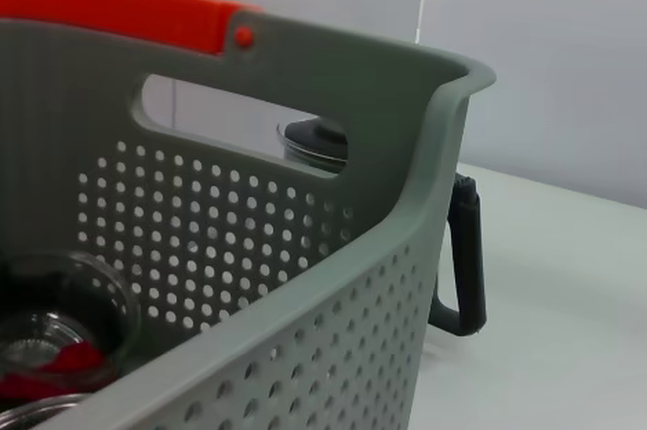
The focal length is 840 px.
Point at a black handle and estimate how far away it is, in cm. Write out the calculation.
Location: (464, 212)
Edges: (455, 333), (479, 198)
Apparent size = √((479 − 455)² + (333 − 198)²) = 137 px
Real size ≈ 8.0 cm
Depth = focal length × real size / apparent size = 840 × 8.0 / 137 = 49.1 cm
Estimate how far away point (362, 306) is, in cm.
24.8
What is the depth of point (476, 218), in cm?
46.2
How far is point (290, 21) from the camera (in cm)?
35.5
